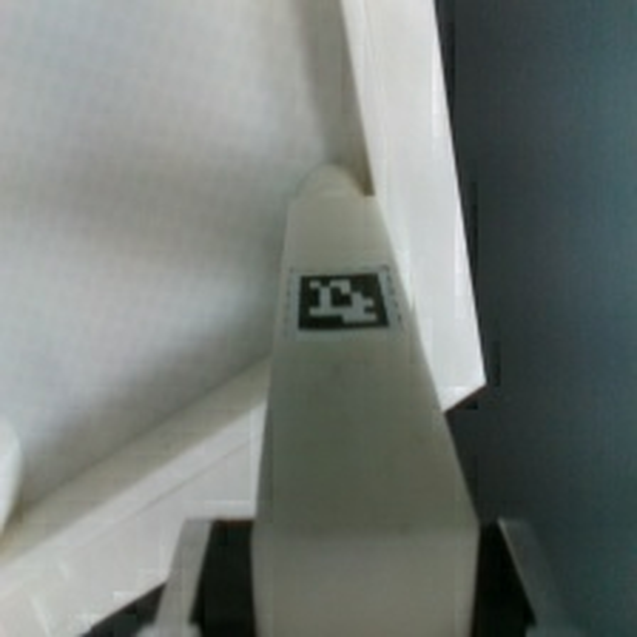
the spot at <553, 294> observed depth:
195 mm.
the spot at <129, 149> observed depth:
176 mm.
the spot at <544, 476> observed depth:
214 mm.
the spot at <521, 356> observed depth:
201 mm.
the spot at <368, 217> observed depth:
136 mm.
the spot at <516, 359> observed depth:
201 mm.
